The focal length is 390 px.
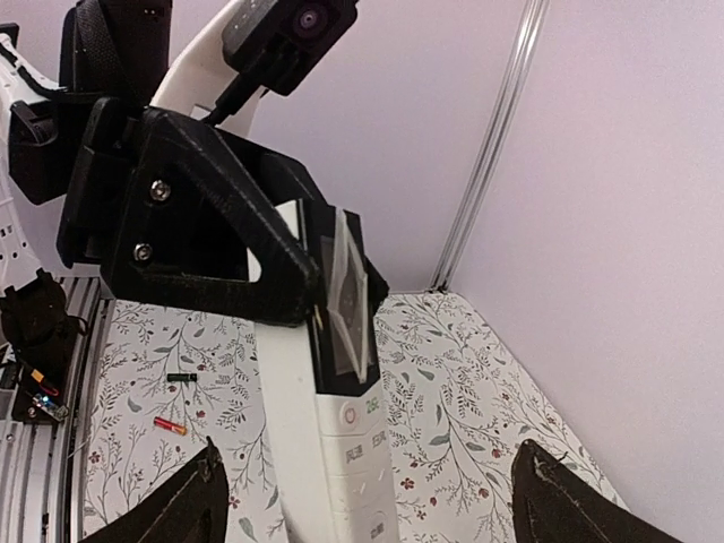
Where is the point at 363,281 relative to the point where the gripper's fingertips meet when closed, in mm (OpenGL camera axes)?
(-1, 49, -16)

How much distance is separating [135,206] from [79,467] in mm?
403

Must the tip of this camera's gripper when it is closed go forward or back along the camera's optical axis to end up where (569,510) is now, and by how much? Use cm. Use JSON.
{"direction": "back", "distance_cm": 3.3}

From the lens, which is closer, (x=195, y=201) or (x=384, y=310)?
(x=195, y=201)

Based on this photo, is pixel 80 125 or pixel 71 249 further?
pixel 80 125

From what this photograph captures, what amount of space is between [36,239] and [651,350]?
0.996 meters

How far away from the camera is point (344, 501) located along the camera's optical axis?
8.7 cm

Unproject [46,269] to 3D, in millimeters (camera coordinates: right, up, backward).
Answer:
(-570, -1, -533)

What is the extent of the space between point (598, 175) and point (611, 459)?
45.9 centimetres

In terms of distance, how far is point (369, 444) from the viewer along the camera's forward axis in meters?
0.098

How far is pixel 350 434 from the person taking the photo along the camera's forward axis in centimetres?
9.3

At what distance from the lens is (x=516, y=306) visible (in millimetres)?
701

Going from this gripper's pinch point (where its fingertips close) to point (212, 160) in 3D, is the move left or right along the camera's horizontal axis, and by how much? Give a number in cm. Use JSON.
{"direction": "left", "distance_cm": 4.4}

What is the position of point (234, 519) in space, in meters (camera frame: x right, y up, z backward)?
(-0.136, -0.265, -0.333)

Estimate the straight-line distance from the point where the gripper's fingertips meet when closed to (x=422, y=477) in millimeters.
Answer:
408

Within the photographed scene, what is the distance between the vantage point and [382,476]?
100 millimetres

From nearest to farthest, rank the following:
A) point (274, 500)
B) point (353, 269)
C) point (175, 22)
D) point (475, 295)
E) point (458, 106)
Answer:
point (353, 269) < point (274, 500) < point (175, 22) < point (458, 106) < point (475, 295)

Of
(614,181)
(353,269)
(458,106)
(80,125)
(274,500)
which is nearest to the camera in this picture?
(353,269)

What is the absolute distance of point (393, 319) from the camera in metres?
0.712

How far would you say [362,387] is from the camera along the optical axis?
10.0cm

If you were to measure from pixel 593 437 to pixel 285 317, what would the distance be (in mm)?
641

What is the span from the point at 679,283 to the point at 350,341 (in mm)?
539

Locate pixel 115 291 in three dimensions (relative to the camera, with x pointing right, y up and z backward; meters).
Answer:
(-0.082, -0.007, -0.110)

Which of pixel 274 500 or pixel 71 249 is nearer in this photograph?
pixel 71 249

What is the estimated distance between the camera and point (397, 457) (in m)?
0.456

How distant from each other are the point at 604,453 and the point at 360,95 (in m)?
0.715

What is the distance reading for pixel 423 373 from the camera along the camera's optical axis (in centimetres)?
60.5
